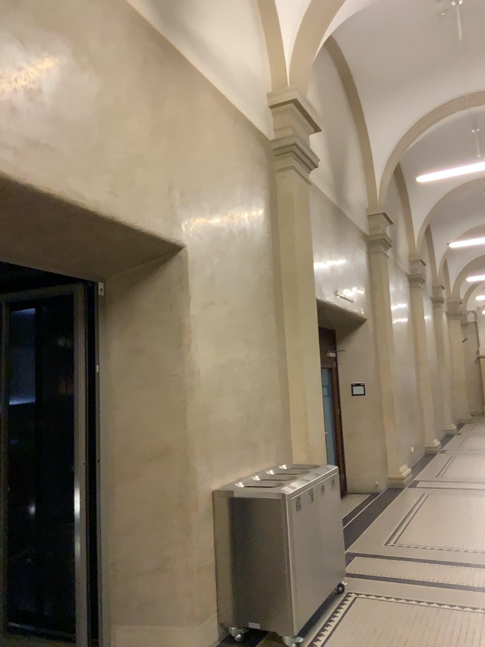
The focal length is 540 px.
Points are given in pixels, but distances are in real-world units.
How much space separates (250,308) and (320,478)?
5.10 feet

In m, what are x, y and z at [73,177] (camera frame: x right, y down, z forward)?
(-0.90, -0.75, 2.88)

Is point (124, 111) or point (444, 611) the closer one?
point (124, 111)

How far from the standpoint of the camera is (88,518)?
3.66m

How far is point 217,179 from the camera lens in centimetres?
444

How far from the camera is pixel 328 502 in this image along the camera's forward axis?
14.7 ft

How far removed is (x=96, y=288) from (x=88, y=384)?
69cm

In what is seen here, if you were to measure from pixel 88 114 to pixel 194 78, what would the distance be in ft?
4.87

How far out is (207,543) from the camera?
3.76 metres

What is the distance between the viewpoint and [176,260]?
377cm

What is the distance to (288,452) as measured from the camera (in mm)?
4980

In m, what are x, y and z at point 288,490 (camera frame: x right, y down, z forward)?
(0.32, 1.20, 3.69)

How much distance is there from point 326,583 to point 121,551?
172 cm

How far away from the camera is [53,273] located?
3.56 metres

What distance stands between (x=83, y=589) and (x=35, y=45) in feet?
10.8

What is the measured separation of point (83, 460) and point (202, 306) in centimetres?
136

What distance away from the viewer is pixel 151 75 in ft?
12.0

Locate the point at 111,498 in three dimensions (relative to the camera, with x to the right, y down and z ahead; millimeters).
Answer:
(-892, 1242, 3674)

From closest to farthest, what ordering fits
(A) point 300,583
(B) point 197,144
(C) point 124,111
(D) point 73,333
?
1. (C) point 124,111
2. (A) point 300,583
3. (D) point 73,333
4. (B) point 197,144

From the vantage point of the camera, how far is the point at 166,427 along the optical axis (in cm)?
366

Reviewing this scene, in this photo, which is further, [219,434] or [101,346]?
[219,434]

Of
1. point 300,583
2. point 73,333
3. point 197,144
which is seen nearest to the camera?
point 300,583

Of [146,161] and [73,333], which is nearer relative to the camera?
[146,161]
